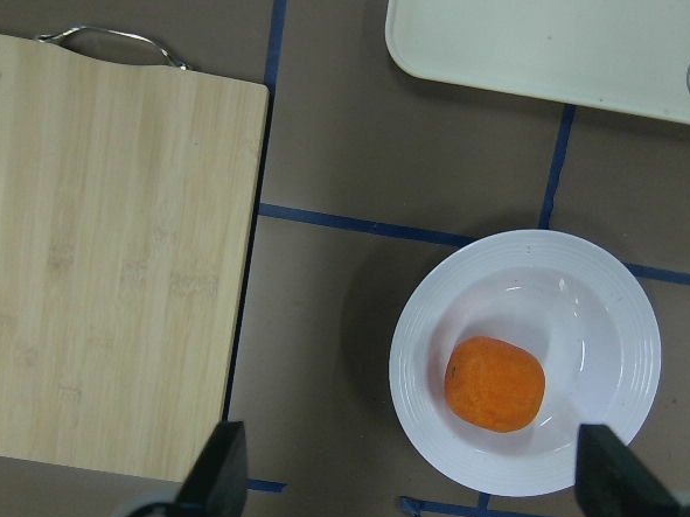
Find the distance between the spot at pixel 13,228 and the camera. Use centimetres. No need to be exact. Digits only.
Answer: 43
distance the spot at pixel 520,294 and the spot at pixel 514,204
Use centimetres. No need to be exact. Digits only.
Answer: 8
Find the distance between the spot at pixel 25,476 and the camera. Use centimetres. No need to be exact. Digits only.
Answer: 46
